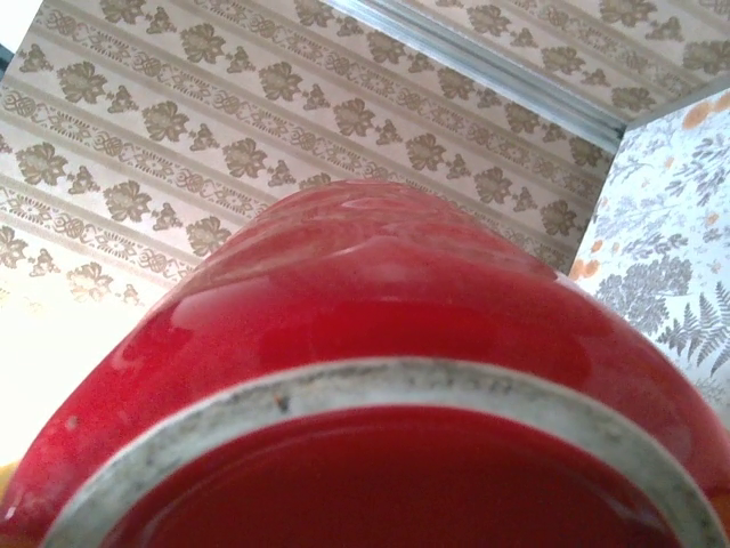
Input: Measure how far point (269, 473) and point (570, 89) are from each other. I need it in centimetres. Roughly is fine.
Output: Approx. 86 cm
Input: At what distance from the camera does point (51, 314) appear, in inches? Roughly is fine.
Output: Approx. 27 in
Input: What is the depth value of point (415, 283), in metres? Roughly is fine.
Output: Approx. 0.06 m
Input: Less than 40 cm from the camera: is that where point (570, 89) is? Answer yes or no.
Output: No
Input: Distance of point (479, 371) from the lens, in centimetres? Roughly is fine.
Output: Approx. 6 cm
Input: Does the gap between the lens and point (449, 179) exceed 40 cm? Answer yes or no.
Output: Yes
